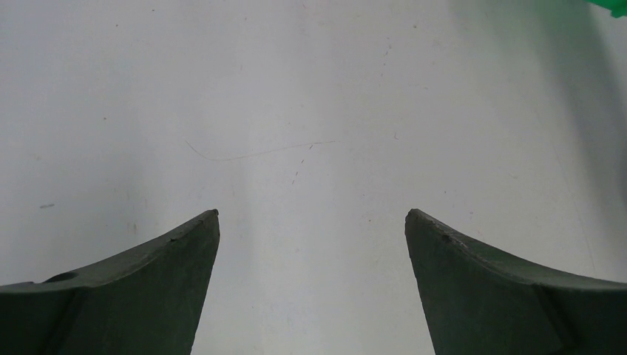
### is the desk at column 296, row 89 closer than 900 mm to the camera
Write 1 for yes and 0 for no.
1

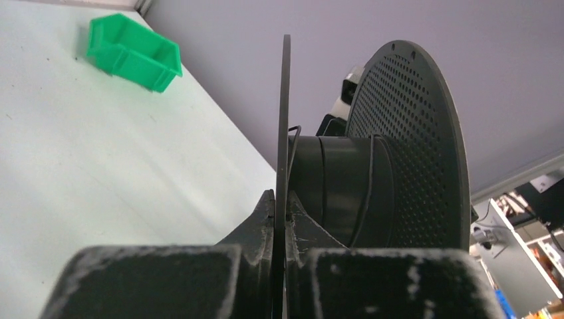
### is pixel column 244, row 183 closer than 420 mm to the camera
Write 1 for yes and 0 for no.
0

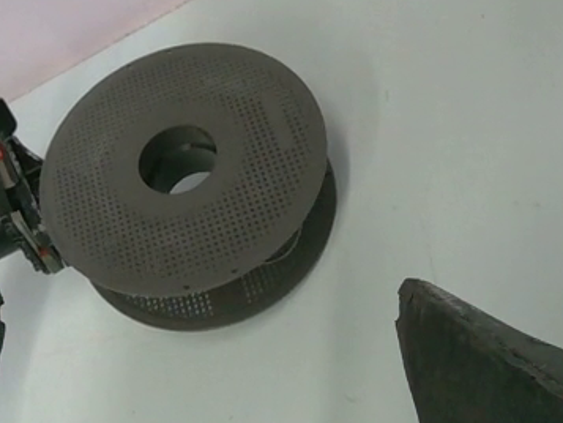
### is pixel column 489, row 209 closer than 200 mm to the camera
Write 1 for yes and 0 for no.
0

